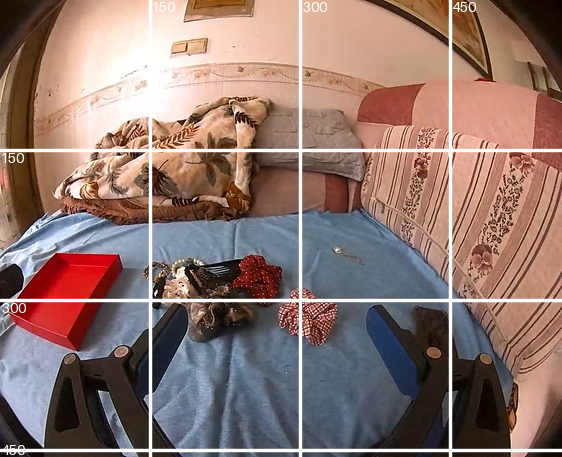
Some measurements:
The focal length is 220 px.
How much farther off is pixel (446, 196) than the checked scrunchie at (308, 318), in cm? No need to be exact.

approx. 7 cm

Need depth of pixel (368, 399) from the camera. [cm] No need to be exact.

approx. 19 cm

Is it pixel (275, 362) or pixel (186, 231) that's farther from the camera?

pixel (186, 231)

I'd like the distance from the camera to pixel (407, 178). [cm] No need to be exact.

approx. 48 cm

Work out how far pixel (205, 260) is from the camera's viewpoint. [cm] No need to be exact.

approx. 44 cm

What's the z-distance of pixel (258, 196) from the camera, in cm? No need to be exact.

approx. 67 cm

